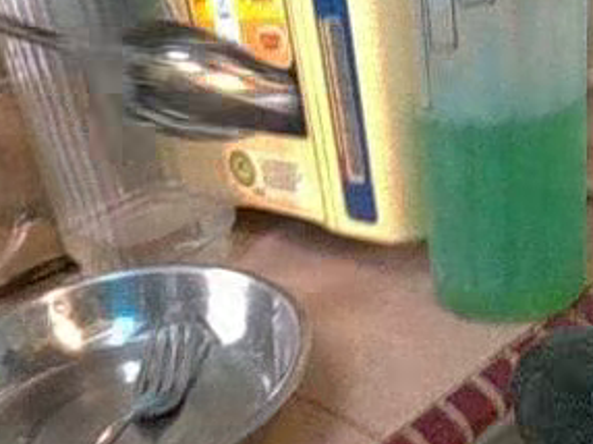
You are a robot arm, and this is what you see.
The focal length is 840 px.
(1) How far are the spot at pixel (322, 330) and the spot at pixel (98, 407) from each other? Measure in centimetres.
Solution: Around 10.0 cm.
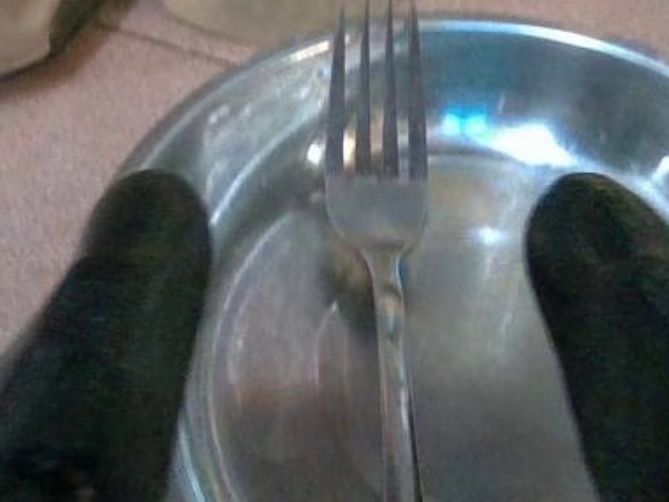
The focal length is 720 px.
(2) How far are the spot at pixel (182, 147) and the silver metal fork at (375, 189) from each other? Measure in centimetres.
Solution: Around 4.4 cm.
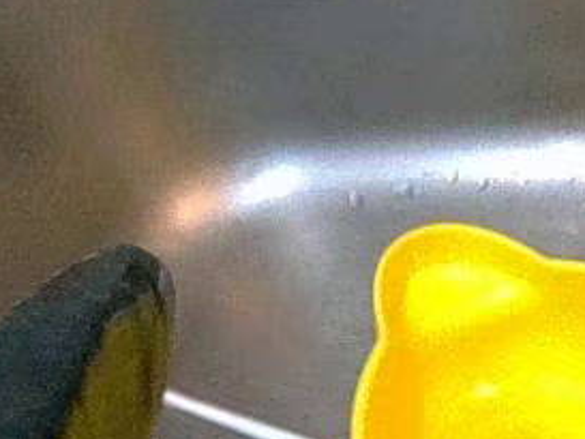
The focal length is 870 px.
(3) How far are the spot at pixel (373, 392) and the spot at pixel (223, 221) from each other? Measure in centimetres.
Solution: Around 13.1 cm.
